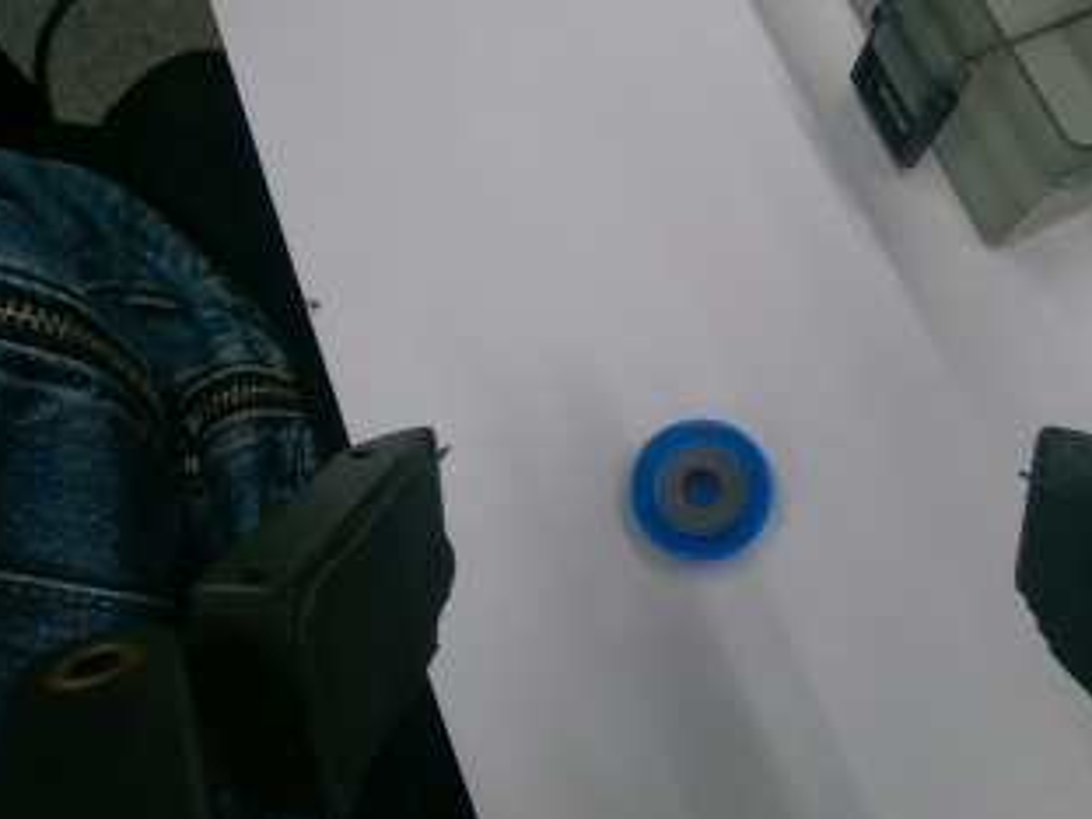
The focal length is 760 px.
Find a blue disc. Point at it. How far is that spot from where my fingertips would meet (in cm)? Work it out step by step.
Where the fingertips would meet: pixel (724, 464), depth ≈ 11.2 cm
Blue disc: pixel (705, 477), depth ≈ 15.8 cm
Forward = object depth - fingertip depth = 15.8 - 11.2 = 4.6 cm
Right of the fingertips ≈ 0.0 cm
Down from the fingertips ≈ 0.6 cm
Straight-line distance = √(forward² + right² + down²) = √(4.6² + 0.0² + 0.6²) = 4.6 cm
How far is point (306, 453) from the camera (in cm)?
21.8
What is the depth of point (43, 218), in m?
0.213
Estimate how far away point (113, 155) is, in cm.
29.0
